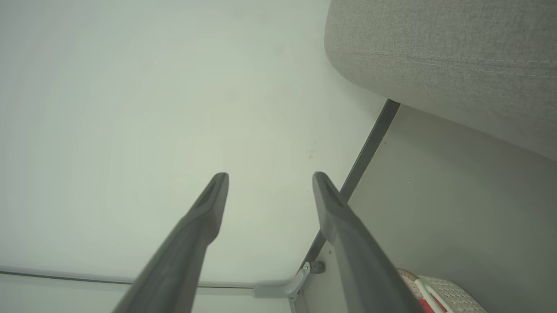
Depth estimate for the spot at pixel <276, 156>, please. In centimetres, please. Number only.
61.3
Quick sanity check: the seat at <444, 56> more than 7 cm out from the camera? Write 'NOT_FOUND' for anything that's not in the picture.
Yes.
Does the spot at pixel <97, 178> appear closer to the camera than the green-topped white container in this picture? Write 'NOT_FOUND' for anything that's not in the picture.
NOT_FOUND
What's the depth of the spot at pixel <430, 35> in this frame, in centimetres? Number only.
18.2
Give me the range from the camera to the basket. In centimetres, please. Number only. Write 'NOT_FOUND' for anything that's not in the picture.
34.3
